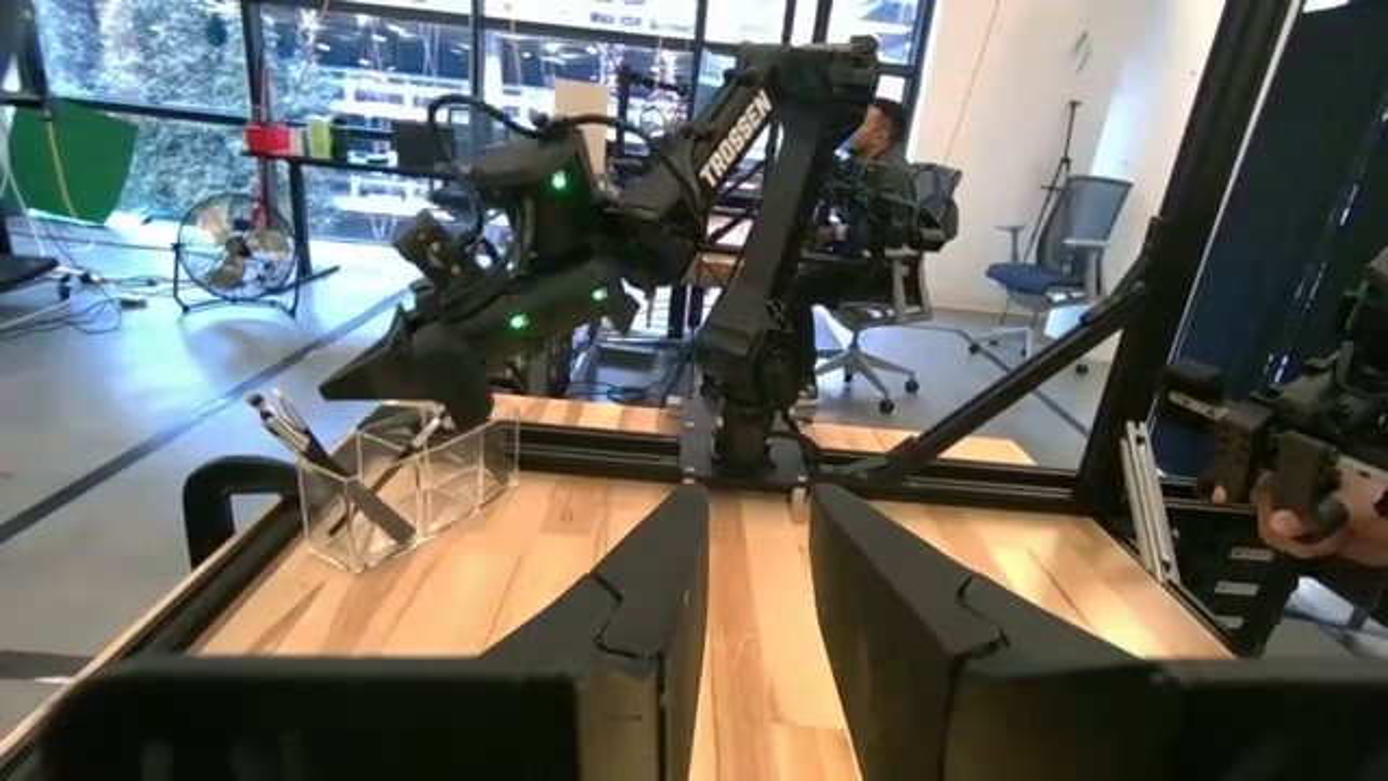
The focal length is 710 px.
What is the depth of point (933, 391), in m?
3.29
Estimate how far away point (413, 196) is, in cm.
407.3
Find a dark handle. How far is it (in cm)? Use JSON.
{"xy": [239, 476], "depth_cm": 54.9}
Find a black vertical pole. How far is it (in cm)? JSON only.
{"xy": [1222, 107], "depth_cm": 57.3}
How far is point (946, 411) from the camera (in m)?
3.06
